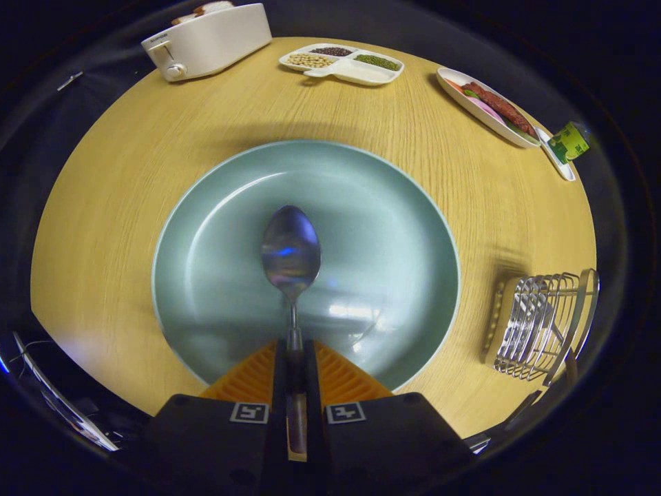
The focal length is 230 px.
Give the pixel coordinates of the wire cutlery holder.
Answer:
(538, 324)

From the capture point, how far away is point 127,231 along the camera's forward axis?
0.464ft

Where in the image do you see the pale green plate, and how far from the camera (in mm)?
(390,205), 160 mm

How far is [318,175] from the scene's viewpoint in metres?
0.16

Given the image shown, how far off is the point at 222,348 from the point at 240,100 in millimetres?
276

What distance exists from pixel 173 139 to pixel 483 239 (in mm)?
322

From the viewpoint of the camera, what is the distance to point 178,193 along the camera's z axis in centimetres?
15.3

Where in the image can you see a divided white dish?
(342,63)

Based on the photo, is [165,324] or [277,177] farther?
[277,177]

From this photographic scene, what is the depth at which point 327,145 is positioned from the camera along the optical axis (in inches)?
5.72

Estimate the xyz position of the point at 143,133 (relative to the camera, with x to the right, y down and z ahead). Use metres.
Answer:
(-0.218, -0.167, 0.167)

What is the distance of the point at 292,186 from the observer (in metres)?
0.16

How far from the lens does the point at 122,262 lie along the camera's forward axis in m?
0.14

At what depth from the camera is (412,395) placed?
6.6 cm

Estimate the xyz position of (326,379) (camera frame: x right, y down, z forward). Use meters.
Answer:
(0.000, 0.071, 0.090)

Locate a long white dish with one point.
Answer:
[489,106]

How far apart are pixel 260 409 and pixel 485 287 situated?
0.632 feet

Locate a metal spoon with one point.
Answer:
(290,251)

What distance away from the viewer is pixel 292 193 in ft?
0.51

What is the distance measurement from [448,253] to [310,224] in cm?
9.6

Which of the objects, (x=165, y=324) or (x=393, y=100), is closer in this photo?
(x=165, y=324)

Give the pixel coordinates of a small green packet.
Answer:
(569, 141)

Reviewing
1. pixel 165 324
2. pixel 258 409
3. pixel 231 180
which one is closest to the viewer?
pixel 258 409
